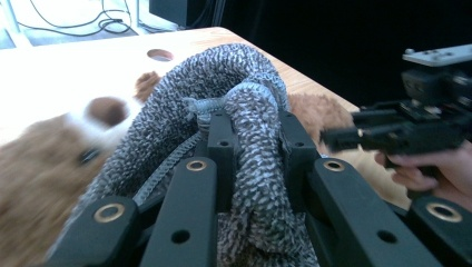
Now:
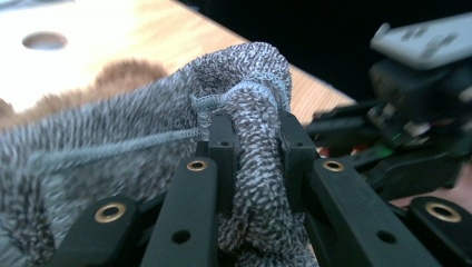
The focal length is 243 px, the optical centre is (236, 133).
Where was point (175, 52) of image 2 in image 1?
hidden
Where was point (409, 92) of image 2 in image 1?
[425, 84]
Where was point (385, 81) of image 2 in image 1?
[411, 81]
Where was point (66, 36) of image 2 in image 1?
[172, 53]
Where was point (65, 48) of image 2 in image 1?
[172, 60]
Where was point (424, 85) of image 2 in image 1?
[434, 79]
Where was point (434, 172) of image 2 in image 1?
[443, 138]
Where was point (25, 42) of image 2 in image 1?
[148, 54]
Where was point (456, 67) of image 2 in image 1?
[453, 70]
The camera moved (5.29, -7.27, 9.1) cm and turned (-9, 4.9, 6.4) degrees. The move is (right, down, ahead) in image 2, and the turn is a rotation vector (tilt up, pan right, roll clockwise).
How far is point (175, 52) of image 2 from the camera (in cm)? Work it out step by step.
Same point in image 1: hidden, so can't triangulate
Depth by eye ≈ 36.0 cm
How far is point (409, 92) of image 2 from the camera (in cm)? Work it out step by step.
Same point in image 1: (425, 84)
Lens distortion: small
With the camera's turn undone = (425, 84) rotated by (9, -4.9, -6.4) degrees = (394, 27)
Disparity in y = 27 − 92 = -65 px
Pixels from centre = 27 − 133 = -106 px
Depth = (focal length × move down − pixels from centre × move ahead) ÷ disparity = (243 × (-7.27) − (-106) × 9.1) ÷ (-65) = (-1766.61 − (-964.6)) ÷ (-65) = -802.01 ÷ (-65) = 12.3 cm
